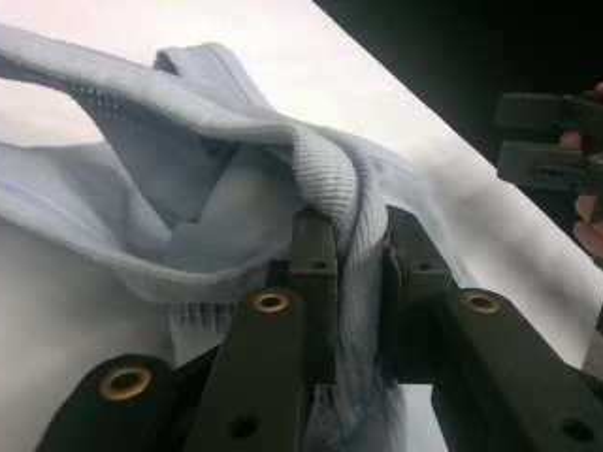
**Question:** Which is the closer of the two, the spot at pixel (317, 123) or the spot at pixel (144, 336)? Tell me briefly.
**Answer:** The spot at pixel (144, 336) is nearer the lens.

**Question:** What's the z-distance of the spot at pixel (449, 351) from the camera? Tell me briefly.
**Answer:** Maybe 7.1 cm.

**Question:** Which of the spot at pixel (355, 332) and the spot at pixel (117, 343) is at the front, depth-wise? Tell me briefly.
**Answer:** The spot at pixel (355, 332) is closest.

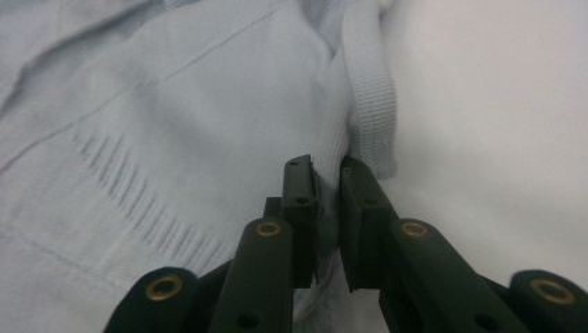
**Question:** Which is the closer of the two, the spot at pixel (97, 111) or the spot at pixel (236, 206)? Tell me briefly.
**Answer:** The spot at pixel (236, 206) is nearer the lens.

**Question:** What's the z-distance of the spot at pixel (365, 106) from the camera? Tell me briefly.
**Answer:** Maybe 10.2 cm.

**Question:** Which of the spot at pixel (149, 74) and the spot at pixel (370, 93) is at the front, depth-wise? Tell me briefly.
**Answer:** The spot at pixel (370, 93) is closest.

